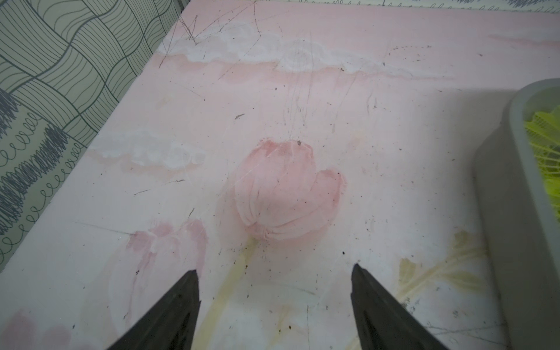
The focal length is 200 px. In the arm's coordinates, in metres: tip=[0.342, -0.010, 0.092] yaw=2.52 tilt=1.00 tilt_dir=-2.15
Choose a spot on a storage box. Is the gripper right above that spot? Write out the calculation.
Storage box: at (500, 212)
Spot straight below the gripper: (281, 286)
Error right in the image ≈ 0.165 m
Error up in the image ≈ 0.044 m
Image right, in the arm's axes = (cos(yaw), sin(yaw)) = (cos(2.52), sin(2.52)) = (-0.813, 0.582)
Image up, in the arm's axes = (-sin(yaw), cos(yaw)) = (-0.582, -0.813)
Move = error right × image right + error up × image up = 0.165 × (-0.813, 0.582) + 0.044 × (-0.582, -0.813) = (-0.160, 0.060) m
New position = tip + move = (0.342, -0.010) + (-0.160, 0.060) = (0.182, 0.050) m
Length of the move = √((-0.160)² + 0.060²) = 0.171 m
Lined up (within 0.02 m)? 0.171 ≥ 0.02, so no
